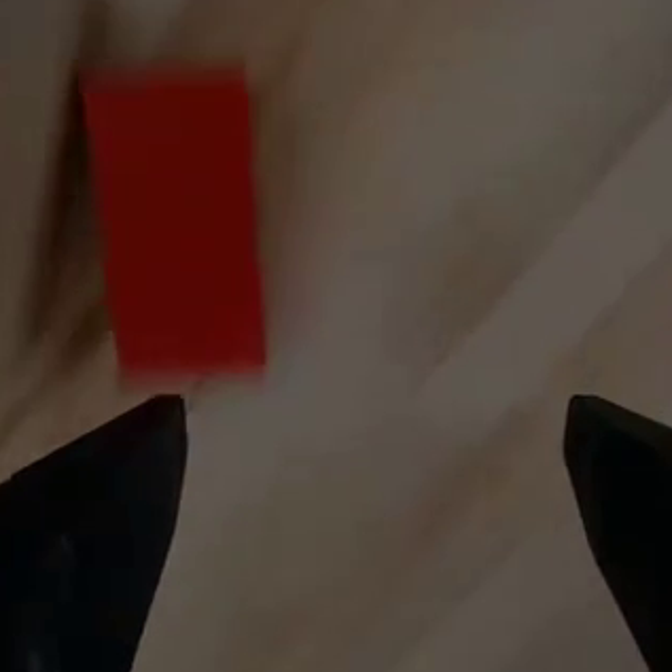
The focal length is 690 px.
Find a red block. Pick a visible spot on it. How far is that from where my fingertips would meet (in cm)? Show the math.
Where the fingertips would meet: pixel (384, 432), depth ~ 11.0 cm
Red block: pixel (177, 221), depth ~ 13.1 cm
Ahead = object depth - fingertip depth = 13.1 - 11.0 = 2.1 cm
Right of the fingertips ~ -3.8 cm
Down from the fingertips ~ -3.6 cm
Distance = sqrt(ahead**2 + right**2 + down**2) = sqrt(2.1**2 + (-3.8)**2 + (-3.6)**2) = 5.6 cm
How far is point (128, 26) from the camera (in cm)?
13.7
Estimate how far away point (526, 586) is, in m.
0.175
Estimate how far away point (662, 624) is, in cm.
8.3
